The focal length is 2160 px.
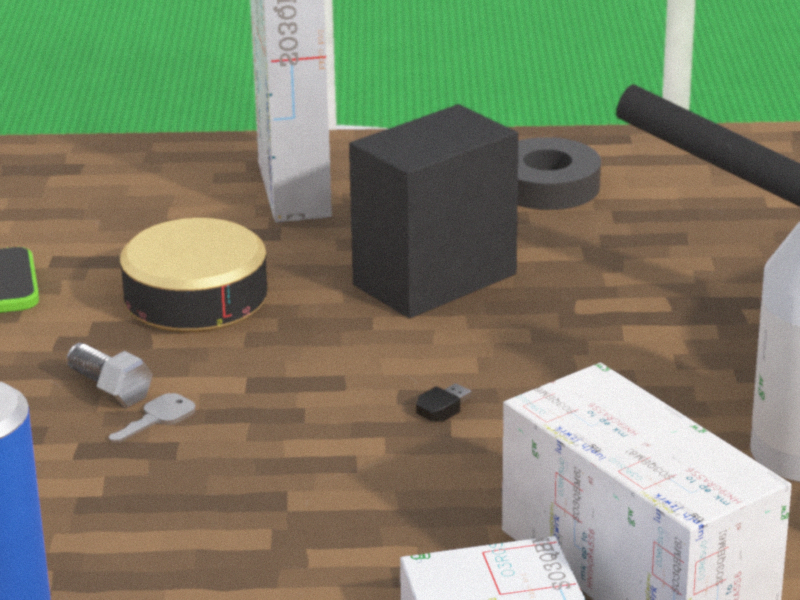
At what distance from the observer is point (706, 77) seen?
361.3 cm

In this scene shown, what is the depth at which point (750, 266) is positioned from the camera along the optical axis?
1.31 meters

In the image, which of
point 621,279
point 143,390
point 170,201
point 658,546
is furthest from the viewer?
point 170,201

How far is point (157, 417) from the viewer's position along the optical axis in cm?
116.6

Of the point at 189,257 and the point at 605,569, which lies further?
the point at 189,257

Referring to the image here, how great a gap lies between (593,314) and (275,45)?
254 mm

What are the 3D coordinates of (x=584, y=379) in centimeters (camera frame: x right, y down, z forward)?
(9.0, 3.9, 105.4)

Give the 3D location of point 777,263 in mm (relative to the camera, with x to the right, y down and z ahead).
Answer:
(188, -18, 1076)

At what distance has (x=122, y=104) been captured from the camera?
3.55 m

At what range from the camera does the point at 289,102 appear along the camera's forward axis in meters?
1.33

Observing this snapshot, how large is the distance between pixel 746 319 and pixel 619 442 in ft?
0.90

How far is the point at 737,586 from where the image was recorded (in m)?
0.98

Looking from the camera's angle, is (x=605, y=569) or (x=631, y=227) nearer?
(x=605, y=569)

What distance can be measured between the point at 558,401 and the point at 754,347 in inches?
9.03

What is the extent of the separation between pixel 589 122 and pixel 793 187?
2.29 meters

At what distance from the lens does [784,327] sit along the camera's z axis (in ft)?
3.52

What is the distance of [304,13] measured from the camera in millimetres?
1305
